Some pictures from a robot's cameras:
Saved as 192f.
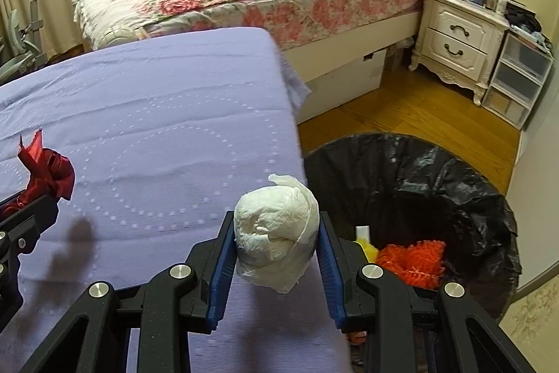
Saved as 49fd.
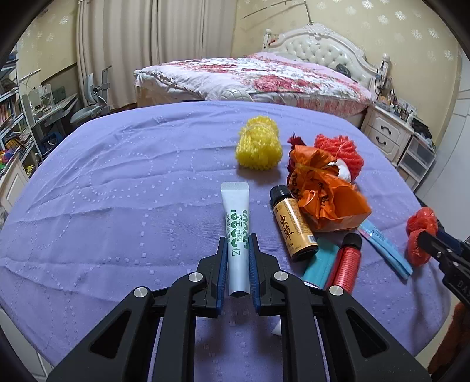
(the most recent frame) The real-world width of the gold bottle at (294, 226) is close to 0.9 inches.
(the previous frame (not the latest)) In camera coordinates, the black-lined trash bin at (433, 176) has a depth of 11.8 inches.
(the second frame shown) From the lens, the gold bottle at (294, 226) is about 5.4 inches away.
